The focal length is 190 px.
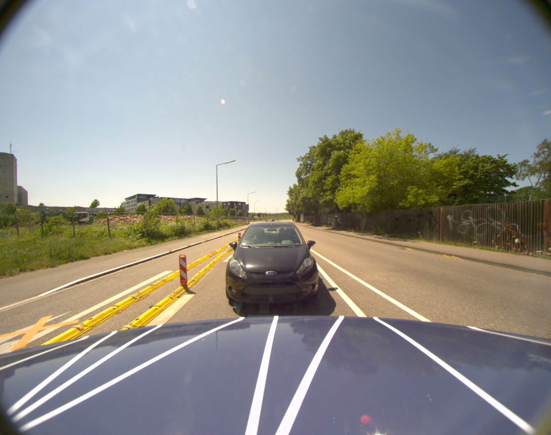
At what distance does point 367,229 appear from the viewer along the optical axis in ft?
60.4

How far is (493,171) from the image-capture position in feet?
140

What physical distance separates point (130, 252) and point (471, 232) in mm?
16656

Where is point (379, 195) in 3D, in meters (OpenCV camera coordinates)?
(7.83, -1.85, 14.71)

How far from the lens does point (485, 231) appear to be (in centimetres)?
876

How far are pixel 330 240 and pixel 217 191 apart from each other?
1597cm

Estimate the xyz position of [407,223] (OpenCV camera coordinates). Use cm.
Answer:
(910, 29, 1346)

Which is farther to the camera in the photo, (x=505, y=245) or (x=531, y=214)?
(x=505, y=245)

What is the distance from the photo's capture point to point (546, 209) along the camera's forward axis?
6.86 m

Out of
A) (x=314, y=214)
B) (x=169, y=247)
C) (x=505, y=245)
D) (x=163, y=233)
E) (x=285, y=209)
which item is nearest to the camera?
(x=505, y=245)

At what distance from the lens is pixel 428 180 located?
13.7 meters

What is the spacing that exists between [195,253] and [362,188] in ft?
43.8

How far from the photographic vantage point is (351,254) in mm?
9012

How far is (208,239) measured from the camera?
15925mm

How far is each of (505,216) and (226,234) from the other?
19.5 metres

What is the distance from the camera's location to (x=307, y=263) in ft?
11.4

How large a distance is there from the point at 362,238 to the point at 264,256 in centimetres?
1318

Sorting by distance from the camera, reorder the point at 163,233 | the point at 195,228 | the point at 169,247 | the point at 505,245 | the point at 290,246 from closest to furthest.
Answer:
the point at 290,246 < the point at 505,245 < the point at 169,247 < the point at 163,233 < the point at 195,228

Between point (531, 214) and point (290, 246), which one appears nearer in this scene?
point (290, 246)

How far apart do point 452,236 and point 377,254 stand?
4.74m

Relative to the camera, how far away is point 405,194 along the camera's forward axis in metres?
13.7

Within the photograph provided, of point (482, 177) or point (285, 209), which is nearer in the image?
point (482, 177)

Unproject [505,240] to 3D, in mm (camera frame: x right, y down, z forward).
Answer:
(9511, 851, 8037)
